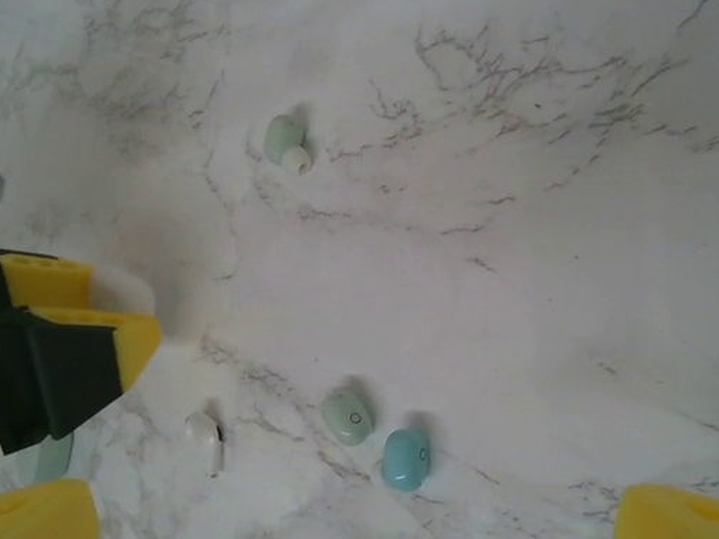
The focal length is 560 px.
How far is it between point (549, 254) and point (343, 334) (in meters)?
0.089

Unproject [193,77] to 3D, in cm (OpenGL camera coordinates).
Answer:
(-9.0, 10.4, -30.6)

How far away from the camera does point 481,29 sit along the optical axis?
0.626 ft

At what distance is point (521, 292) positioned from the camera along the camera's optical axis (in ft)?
0.581

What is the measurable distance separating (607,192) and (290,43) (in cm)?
15.9

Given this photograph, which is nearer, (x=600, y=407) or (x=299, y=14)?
(x=600, y=407)

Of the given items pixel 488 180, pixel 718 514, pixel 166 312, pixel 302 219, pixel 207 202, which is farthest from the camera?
pixel 166 312

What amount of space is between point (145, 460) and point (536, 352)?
0.255m

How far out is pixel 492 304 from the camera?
7.21 inches

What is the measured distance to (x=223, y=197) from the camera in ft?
0.930

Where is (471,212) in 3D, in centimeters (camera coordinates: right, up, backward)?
(3.8, 1.9, -19.0)

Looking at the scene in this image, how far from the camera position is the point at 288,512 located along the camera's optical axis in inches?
9.57

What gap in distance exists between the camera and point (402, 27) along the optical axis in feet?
0.699

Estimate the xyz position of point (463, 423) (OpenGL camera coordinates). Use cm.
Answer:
(3.5, -5.2, -18.8)

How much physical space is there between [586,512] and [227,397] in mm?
175

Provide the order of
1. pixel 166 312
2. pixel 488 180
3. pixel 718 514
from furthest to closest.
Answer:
pixel 166 312 → pixel 488 180 → pixel 718 514

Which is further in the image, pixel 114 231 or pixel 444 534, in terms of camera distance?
pixel 114 231

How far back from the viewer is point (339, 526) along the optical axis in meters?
0.223

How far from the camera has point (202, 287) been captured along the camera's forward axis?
0.293 m

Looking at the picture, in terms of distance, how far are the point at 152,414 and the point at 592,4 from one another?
0.967 ft

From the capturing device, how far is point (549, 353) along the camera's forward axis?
0.557ft

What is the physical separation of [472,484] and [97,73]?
1.185 feet
